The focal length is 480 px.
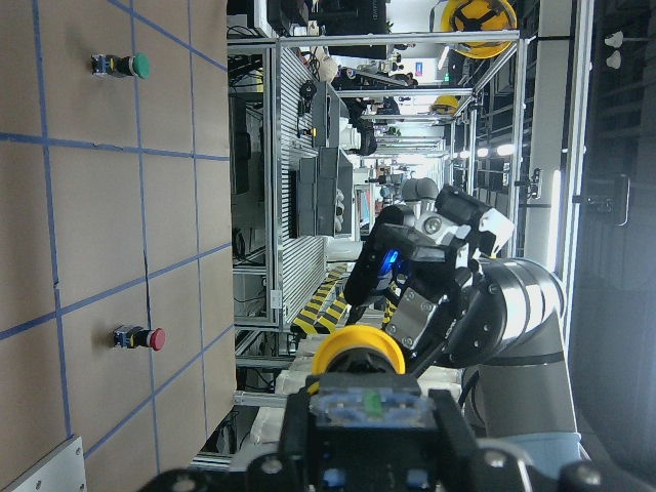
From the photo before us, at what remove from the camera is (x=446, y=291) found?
258 millimetres

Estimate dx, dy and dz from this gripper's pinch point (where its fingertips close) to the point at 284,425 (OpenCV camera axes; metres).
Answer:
(-0.025, -0.008, -0.029)

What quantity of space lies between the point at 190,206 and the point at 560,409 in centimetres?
90.3

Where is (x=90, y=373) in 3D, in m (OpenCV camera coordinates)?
(-0.380, 0.199, 0.751)

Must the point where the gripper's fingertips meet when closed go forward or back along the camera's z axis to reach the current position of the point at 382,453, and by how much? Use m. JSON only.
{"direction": "back", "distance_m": 0.036}

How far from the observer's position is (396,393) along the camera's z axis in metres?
0.148

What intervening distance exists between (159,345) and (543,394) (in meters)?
0.632

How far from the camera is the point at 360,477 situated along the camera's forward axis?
0.108 meters

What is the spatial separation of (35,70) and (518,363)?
2.208 ft

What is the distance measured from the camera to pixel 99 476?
78.3cm

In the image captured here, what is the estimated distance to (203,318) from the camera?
119.3cm

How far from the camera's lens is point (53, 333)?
26.30 inches

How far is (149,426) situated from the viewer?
939 mm

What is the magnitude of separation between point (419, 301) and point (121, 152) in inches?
28.40

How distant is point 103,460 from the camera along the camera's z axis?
0.788 m

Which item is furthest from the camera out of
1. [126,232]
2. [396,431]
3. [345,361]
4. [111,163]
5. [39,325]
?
[126,232]

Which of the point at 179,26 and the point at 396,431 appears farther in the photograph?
the point at 179,26

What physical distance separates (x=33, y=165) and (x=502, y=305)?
61.1 cm

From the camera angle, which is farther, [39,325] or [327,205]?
[327,205]

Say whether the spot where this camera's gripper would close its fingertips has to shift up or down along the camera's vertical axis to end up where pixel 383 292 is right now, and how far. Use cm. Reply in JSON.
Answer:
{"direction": "up", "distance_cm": 2.6}

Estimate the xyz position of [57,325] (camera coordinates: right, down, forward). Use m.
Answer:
(-0.389, 0.111, 0.677)

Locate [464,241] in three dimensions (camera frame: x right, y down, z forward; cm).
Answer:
(6.9, -0.3, 24.6)

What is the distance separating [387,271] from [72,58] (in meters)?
0.618

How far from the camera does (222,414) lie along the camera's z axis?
134.1 centimetres

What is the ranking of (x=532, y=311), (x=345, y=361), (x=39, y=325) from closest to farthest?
(x=345, y=361) < (x=532, y=311) < (x=39, y=325)

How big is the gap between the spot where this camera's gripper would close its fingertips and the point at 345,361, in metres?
0.025

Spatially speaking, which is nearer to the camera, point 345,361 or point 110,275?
point 345,361
